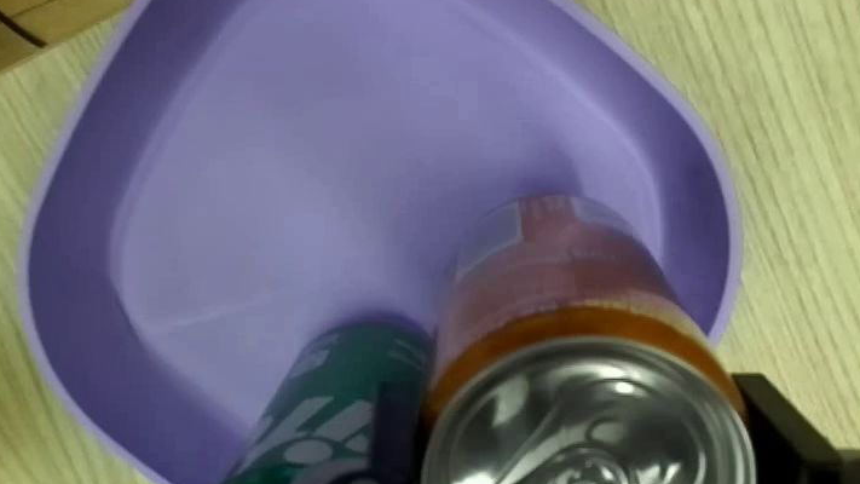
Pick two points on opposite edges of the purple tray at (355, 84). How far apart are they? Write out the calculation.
True span ≈ 18.5 cm
Opposite edges: (23, 260), (651, 70)
Apparent span = √((651 − 23)² + (260 − 70)²) = 656 px
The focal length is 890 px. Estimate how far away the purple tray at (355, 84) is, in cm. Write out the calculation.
Distance = focal length × true span ÷ apparent span = 890 × 18.5 ÷ 656 = 25.1 cm
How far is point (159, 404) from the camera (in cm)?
28.6
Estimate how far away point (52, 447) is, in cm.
30.9
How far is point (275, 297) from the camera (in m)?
0.283
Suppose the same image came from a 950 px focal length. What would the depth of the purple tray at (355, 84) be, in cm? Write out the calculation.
Distance = focal length × true span ÷ apparent span = 950 × 18.5 ÷ 656 = 26.8 cm
